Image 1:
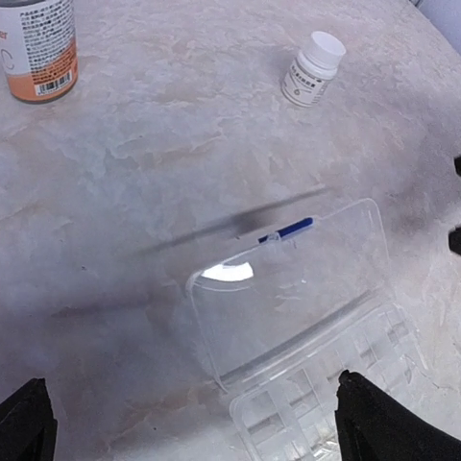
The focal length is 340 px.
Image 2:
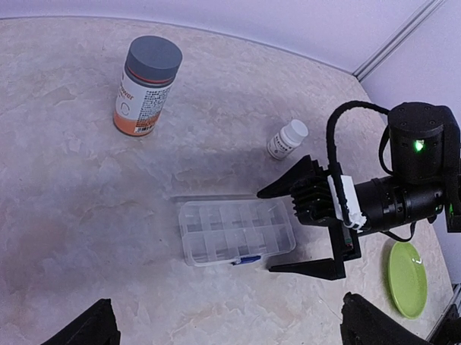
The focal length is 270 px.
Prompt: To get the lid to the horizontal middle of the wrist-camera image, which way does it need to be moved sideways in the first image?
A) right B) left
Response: B

